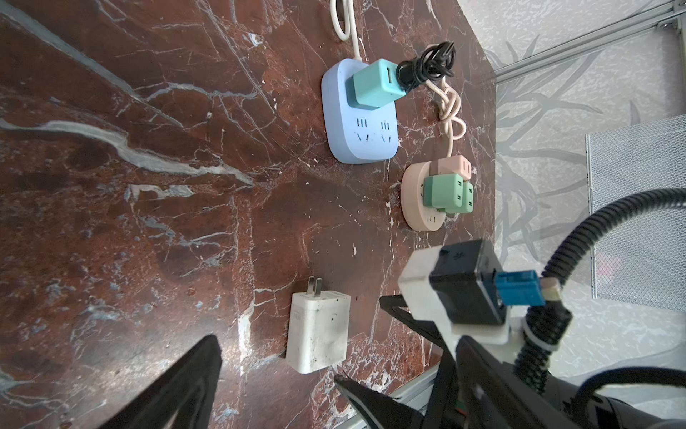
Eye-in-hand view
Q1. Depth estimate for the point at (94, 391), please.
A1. Close to 0.138m.

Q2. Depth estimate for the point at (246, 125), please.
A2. Close to 0.202m.

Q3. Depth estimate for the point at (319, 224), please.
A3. Close to 0.253m.

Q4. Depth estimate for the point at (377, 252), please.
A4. Close to 0.319m.

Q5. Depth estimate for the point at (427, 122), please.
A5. Close to 0.427m.

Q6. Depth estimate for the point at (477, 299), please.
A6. Close to 0.114m.

